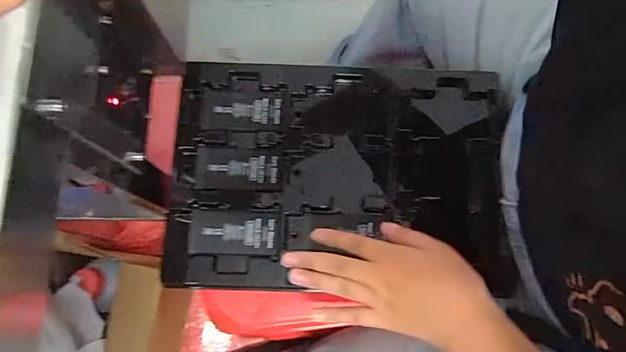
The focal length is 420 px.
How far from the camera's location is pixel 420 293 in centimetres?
34.4

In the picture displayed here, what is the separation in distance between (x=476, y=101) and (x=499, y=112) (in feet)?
0.085

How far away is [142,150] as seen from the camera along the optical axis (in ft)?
1.228

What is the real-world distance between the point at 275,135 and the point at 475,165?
204 mm

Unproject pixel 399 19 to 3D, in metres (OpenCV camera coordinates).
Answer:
(0.116, -0.211, 0.571)

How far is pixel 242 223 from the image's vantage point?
0.407 metres

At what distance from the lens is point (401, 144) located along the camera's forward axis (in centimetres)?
42.7

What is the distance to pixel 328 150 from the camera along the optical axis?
42.5 centimetres

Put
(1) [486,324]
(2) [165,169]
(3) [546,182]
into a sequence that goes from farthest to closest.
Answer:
1. (2) [165,169]
2. (3) [546,182]
3. (1) [486,324]

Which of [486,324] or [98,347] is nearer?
[486,324]

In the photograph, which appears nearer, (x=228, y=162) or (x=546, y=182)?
(x=546, y=182)

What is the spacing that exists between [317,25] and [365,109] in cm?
78.4

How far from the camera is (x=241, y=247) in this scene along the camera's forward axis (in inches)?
15.84

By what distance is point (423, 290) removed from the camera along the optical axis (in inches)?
13.55

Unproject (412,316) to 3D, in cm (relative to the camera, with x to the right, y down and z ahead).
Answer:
(8.0, 11.3, 34.1)

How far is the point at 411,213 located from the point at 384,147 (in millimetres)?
72

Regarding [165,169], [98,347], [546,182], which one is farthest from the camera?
[98,347]

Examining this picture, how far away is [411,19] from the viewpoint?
559 mm

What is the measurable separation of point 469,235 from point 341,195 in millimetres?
128

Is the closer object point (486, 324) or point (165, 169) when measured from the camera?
point (486, 324)

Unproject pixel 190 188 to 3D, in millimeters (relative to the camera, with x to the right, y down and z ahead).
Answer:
(-119, 12, 411)

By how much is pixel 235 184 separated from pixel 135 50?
154 mm

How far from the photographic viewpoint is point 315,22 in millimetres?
1138
